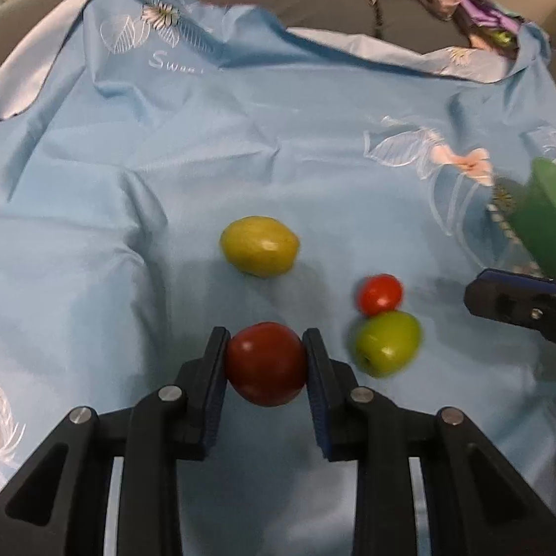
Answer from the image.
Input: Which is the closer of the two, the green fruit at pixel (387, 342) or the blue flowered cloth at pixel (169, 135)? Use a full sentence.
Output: Of the green fruit at pixel (387, 342) and the blue flowered cloth at pixel (169, 135), the one in front from the camera's view is the green fruit.
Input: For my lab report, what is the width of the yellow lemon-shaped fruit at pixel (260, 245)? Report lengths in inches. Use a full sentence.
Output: From the image, the width of the yellow lemon-shaped fruit at pixel (260, 245) is estimated at 1.8 in.
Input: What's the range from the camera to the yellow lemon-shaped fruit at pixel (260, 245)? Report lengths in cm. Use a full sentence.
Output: Measured from the camera, the yellow lemon-shaped fruit at pixel (260, 245) is 16.6 cm away.
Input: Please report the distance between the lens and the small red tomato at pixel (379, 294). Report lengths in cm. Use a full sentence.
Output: Measured from the camera, the small red tomato at pixel (379, 294) is 16.4 cm away.
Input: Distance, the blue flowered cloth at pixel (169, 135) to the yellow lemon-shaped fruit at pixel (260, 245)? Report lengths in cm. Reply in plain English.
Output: Straight-line distance, the blue flowered cloth at pixel (169, 135) to the yellow lemon-shaped fruit at pixel (260, 245): 13.3 cm.
